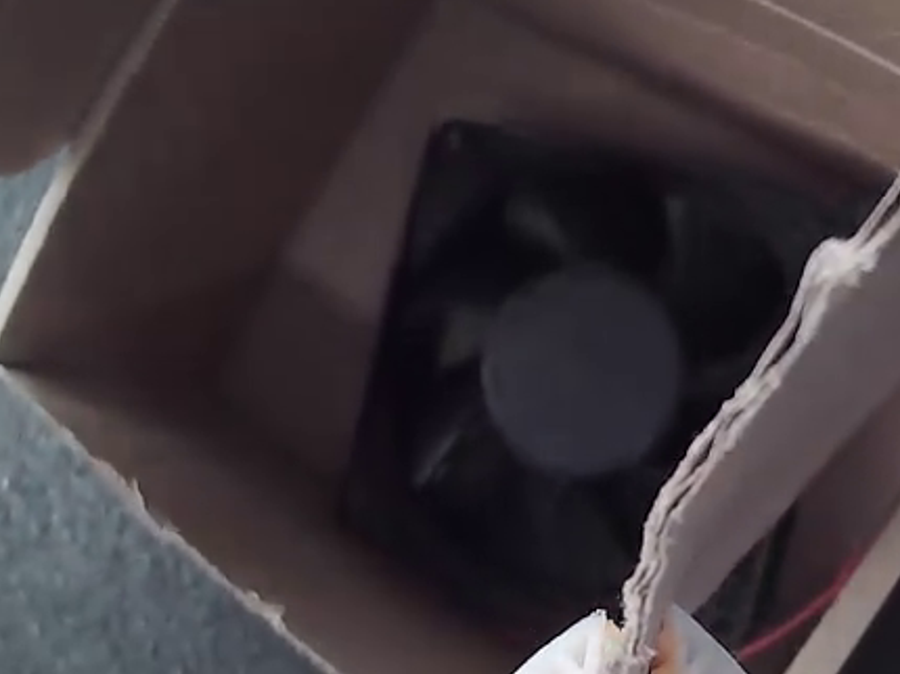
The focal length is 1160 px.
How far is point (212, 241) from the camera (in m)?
0.253
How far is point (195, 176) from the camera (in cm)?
23.4
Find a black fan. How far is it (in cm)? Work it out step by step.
Location: (561, 379)
Edge pixels: (533, 642), (647, 161)
Span in the image = sqrt((647 - 533)^2 + (642 - 161)^2) = 494 px
Actual span: about 10.5 cm
Distance from the camera = focal length * actual span / span in the image = 1160 * 10.5 / 494 = 24.7 cm
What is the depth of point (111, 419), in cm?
21.9
